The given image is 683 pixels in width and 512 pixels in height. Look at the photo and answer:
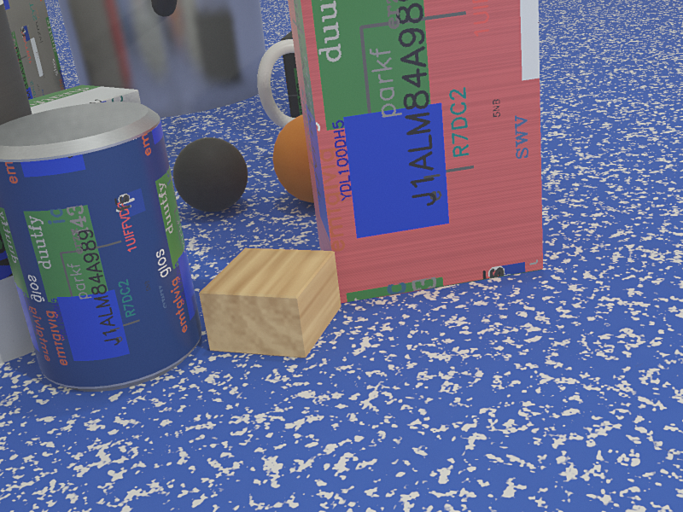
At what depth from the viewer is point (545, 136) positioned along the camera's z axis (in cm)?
63.8

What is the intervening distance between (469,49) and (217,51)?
48.5 centimetres

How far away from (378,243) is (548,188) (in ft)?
0.564

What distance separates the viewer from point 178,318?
1.227 feet

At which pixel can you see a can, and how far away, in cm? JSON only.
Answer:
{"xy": [96, 244], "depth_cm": 34.1}

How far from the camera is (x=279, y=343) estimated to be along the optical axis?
0.377 m

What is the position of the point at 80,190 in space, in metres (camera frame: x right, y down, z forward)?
(-0.100, -0.025, 0.331)

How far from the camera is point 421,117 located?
0.391 m

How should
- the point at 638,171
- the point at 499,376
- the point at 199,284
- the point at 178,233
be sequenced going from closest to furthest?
the point at 499,376 → the point at 178,233 → the point at 199,284 → the point at 638,171

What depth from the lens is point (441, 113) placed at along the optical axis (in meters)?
0.392

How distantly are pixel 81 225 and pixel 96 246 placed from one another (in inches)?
0.41

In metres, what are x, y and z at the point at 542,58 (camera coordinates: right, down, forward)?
(0.206, -0.203, 0.885)

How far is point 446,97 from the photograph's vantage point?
15.33 inches

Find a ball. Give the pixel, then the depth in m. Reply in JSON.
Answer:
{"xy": [210, 174], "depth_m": 0.535}

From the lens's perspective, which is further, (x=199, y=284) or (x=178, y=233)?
(x=199, y=284)

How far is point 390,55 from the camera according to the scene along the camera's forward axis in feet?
1.241

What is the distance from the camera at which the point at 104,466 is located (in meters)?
0.320

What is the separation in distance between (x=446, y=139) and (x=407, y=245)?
54 mm

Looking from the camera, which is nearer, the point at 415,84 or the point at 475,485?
the point at 475,485
